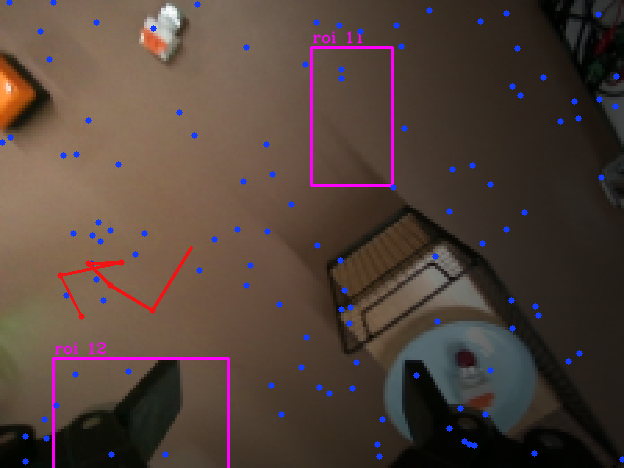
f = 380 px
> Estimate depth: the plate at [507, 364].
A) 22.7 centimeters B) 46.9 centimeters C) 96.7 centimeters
B
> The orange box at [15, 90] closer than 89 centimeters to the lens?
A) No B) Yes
B
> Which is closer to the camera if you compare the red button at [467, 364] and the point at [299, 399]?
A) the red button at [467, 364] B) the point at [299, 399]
A
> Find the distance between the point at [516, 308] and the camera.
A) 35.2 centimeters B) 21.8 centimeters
A
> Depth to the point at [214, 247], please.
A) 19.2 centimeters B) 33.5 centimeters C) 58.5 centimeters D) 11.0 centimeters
C
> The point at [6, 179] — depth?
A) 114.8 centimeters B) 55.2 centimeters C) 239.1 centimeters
B
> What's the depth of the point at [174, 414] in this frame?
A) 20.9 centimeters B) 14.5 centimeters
B
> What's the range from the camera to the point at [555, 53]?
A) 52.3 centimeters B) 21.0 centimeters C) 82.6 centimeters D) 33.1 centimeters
A
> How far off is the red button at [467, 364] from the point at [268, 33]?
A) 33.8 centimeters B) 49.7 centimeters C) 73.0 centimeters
B
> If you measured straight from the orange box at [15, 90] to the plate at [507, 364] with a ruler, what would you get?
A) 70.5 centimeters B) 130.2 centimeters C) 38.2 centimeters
A
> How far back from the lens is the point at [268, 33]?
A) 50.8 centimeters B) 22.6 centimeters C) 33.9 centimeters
A
